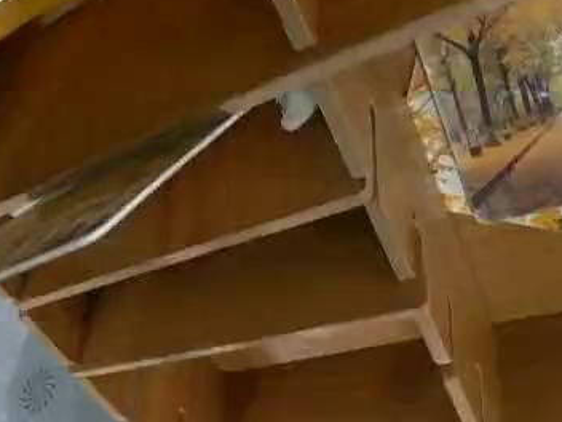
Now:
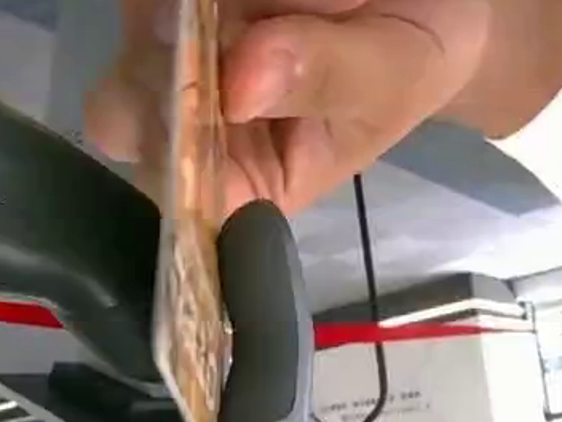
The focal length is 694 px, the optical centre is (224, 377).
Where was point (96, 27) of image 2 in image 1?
hidden
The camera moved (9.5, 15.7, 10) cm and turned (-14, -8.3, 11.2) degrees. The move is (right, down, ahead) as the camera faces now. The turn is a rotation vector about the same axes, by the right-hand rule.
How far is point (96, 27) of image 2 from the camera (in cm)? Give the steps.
Same point in image 1: hidden, so can't triangulate
Depth ≈ 124.3 cm
